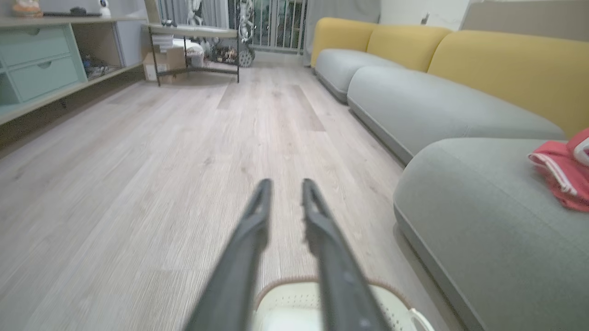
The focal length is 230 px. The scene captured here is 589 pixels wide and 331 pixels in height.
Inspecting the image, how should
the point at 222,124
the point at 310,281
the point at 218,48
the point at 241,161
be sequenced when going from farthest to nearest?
the point at 218,48 → the point at 222,124 → the point at 241,161 → the point at 310,281

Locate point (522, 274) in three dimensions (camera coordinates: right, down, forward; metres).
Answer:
(0.392, 0.199, 0.356)

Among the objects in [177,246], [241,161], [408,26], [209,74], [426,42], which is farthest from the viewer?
[209,74]

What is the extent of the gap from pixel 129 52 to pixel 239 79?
101.2 cm

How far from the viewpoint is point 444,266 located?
0.51 meters

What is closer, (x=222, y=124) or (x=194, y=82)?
(x=222, y=124)

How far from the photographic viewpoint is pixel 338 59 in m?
2.10

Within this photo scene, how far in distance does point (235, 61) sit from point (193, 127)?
7.119 feet

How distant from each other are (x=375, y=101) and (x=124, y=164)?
1367 mm

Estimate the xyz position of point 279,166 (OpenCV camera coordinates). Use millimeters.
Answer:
(-64, 40, 1053)

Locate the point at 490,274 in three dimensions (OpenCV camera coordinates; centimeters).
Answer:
(37.6, 22.2, 40.7)

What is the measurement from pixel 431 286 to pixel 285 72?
2856 millimetres

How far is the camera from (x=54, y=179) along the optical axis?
83.4 cm

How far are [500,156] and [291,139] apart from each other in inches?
37.15

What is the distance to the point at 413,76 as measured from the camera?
140.1 cm

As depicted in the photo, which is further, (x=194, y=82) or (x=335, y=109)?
(x=194, y=82)

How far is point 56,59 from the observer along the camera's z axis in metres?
1.10

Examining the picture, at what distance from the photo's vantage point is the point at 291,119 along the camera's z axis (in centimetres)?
158.3

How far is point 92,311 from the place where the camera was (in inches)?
18.79

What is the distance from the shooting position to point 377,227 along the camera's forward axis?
30.59 inches

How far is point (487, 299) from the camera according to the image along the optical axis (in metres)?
0.41

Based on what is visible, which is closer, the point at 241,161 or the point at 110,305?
the point at 110,305

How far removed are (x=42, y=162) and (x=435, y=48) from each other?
2.53 metres
